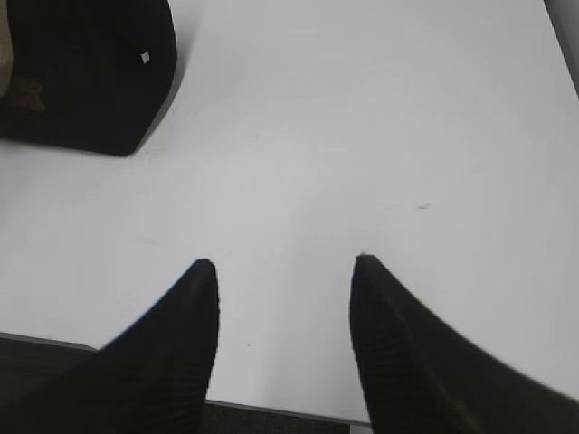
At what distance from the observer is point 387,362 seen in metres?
0.090

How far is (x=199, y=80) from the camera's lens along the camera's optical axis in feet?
1.542

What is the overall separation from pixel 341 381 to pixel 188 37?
1.319 feet

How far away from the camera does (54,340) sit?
312mm

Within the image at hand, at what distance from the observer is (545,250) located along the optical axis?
34.9 centimetres

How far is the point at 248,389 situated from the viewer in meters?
0.286

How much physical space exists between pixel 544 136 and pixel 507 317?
197mm

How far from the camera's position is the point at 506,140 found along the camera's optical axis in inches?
16.44

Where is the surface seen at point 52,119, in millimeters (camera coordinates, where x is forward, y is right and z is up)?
(418, -223, 75)

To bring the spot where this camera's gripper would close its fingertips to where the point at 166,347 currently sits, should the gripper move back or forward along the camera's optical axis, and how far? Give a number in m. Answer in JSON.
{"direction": "back", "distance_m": 0.045}

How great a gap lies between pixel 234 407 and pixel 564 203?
0.307 meters

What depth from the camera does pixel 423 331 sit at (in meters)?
0.083

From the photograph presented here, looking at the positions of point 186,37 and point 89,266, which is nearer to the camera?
point 89,266

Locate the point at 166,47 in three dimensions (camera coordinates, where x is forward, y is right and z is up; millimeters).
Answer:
(428, -119, 147)

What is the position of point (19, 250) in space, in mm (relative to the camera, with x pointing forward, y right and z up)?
(360, -218, -40)

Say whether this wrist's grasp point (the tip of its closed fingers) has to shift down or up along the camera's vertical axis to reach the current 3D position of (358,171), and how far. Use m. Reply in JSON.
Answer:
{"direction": "up", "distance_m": 0.052}

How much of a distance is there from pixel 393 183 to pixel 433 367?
1.076 feet

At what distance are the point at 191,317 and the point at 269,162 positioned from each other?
32.3 centimetres

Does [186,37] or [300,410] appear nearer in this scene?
[300,410]

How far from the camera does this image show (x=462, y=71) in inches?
18.73

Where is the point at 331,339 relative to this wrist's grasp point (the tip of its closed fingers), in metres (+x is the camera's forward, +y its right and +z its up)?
(0.184, 0.029, -0.070)

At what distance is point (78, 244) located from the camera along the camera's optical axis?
1.186 feet

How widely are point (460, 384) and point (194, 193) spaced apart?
1.122ft

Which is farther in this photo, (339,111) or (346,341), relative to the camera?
(339,111)

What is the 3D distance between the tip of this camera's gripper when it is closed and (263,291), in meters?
0.212
